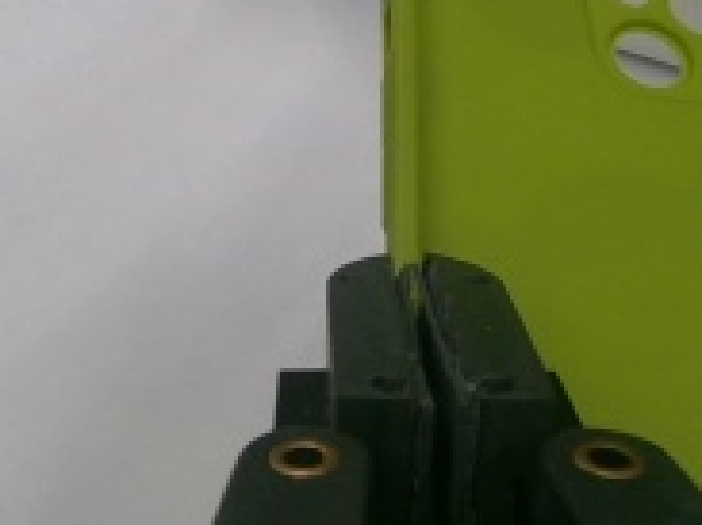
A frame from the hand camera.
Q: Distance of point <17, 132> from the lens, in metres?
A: Approximately 0.312 m
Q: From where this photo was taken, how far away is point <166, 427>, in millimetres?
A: Approximately 229 mm
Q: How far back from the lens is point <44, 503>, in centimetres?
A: Approximately 21.6 cm
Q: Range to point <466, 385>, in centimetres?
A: Approximately 7.5 cm
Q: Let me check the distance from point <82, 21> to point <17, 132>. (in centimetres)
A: Approximately 6.9 cm
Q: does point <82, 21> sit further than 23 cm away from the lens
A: Yes
